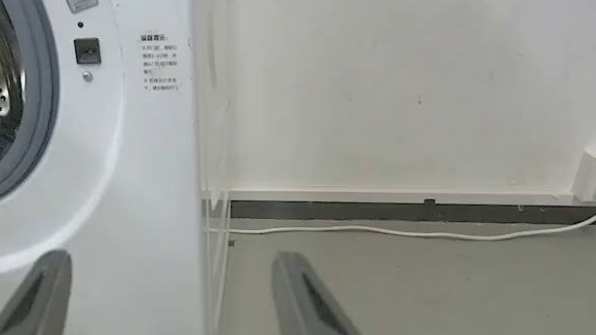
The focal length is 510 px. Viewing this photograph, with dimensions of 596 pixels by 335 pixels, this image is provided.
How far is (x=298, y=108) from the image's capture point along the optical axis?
40.03 inches

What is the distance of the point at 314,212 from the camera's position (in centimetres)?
109.1

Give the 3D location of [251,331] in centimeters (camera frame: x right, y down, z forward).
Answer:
(-6.7, 25.8, 80.1)

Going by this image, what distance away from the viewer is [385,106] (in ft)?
3.367

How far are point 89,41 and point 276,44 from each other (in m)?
0.551

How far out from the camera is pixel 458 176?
1086mm

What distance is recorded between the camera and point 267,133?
1030 millimetres

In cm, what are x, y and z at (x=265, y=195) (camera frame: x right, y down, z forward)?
(-6.3, 5.4, 107.0)

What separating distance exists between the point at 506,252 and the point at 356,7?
1.700 ft

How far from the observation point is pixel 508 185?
1.099 metres

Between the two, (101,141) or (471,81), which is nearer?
(101,141)

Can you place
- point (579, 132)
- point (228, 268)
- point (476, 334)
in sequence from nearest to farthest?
point (476, 334) < point (228, 268) < point (579, 132)

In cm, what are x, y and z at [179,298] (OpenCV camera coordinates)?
(-12.5, 13.9, 53.6)

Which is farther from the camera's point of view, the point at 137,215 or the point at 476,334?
the point at 476,334

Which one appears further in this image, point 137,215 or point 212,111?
point 212,111

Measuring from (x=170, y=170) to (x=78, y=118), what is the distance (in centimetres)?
10.2

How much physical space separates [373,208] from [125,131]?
27.98 inches

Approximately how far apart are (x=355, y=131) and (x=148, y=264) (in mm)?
603

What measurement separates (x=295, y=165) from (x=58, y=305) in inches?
37.95

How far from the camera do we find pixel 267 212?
1.085 meters

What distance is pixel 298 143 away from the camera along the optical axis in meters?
1.042

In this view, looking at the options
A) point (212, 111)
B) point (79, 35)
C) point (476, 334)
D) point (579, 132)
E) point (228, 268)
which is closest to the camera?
point (79, 35)

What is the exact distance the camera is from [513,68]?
3.343 feet
